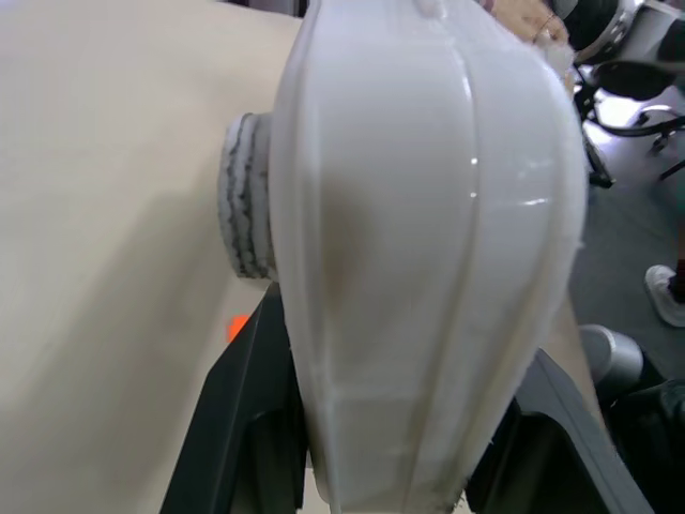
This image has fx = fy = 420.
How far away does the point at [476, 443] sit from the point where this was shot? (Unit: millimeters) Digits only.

61

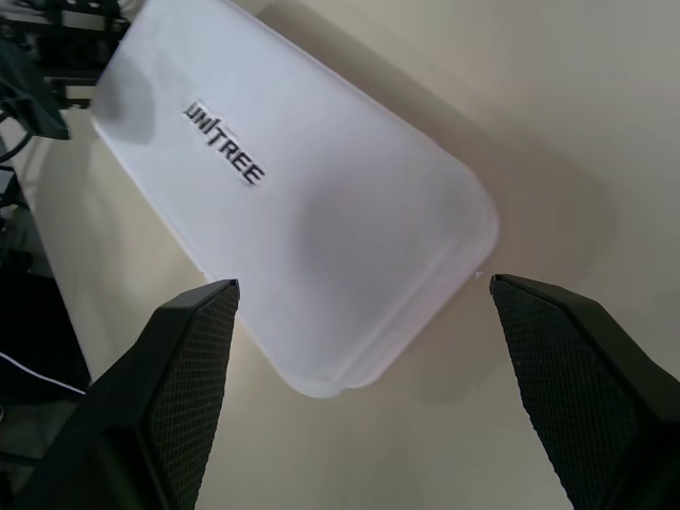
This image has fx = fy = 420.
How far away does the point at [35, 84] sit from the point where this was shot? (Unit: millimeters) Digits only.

162

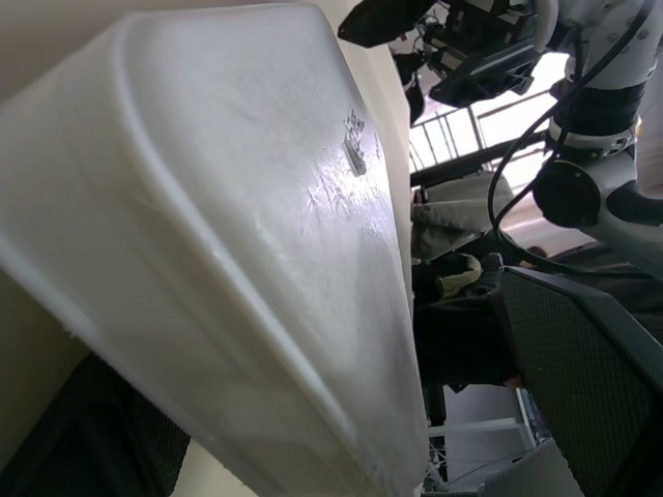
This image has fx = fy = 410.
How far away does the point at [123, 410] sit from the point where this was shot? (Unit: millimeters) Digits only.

63

